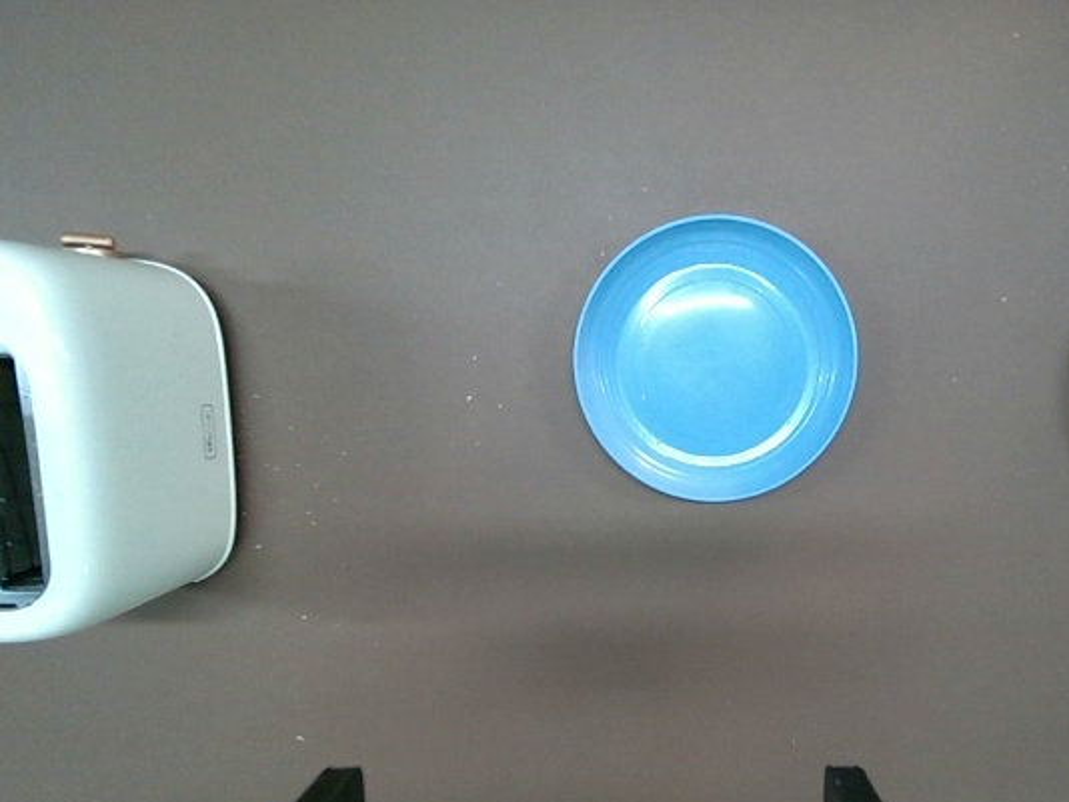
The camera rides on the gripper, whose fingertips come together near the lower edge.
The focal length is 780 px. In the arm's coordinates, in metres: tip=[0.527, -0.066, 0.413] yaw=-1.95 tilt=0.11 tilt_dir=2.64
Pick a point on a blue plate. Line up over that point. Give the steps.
Blue plate: at (717, 341)
Where the gripper would land: (640, 466)
Offset right in the picture ≈ 0.057 m
Offset up in the picture ≈ 0.089 m
Picture right, in the arm's axes = (cos(yaw), sin(yaw)) = (cos(-1.95), sin(-1.95)) = (-0.370, -0.929)
Picture up, in the arm's axes = (-sin(yaw), cos(yaw)) = (0.929, -0.370)
Move = offset right × picture right + offset up × picture up = 0.057 × (-0.370, -0.929) + 0.089 × (0.929, -0.370) = (0.062, -0.086) m
Target = tip + move = (0.527, -0.066) + (0.062, -0.086) = (0.589, -0.152) m
Length of the move = √(0.062² + (-0.086)²) = 0.106 m
Lined up before the move (within 0.02 m)? 0.106 ≥ 0.02, so no
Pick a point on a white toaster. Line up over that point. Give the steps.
White toaster: at (117, 469)
Where the gripper would land: (640, 466)
Offset right in the picture ≈ -0.296 m
Offset up in the picture ≈ 0.025 m
Picture right, in the arm's axes = (cos(yaw), sin(yaw)) = (cos(-1.95), sin(-1.95)) = (-0.370, -0.929)
Picture up, in the arm's axes = (-sin(yaw), cos(yaw)) = (0.929, -0.370)
Move = offset right × picture right + offset up × picture up = -0.296 × (-0.370, -0.929) + 0.025 × (0.929, -0.370) = (0.133, 0.266) m
Target = tip + move = (0.527, -0.066) + (0.133, 0.266) = (0.660, 0.200) m
Length of the move = √(0.133² + 0.266²) = 0.297 m
Lined up before the move (within 0.02 m)? 0.297 ≥ 0.02, so no
